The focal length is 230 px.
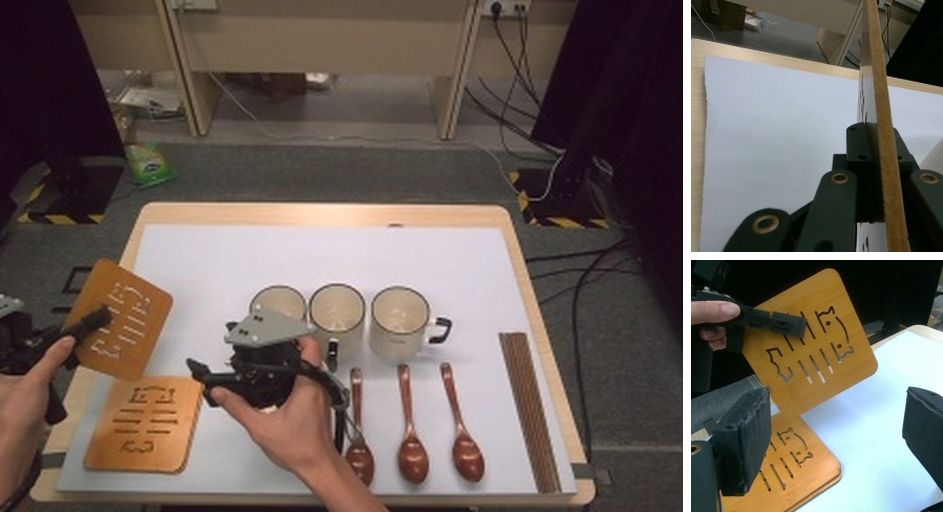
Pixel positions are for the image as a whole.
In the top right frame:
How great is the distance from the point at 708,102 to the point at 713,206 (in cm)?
14.0

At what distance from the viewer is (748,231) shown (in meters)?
0.055

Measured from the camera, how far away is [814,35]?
7.867 ft

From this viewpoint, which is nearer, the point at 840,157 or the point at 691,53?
the point at 840,157

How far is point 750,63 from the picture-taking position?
393 mm

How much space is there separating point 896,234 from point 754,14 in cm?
240.9

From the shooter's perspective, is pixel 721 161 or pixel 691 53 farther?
pixel 691 53

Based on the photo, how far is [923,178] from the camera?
0.064m

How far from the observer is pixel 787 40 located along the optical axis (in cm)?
208.3

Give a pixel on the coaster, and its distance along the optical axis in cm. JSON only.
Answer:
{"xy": [881, 105], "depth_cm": 7.2}

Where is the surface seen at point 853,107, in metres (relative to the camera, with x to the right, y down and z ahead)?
(0.065, -0.032, 0.397)

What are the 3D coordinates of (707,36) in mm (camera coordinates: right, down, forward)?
(-752, -625, 1697)

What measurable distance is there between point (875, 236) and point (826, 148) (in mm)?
237

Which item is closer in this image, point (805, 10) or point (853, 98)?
point (853, 98)

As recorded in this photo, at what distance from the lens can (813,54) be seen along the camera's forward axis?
6.760 feet

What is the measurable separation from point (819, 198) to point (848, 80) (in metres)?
0.425

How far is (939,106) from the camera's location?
52.8cm

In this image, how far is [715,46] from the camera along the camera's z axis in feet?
1.437
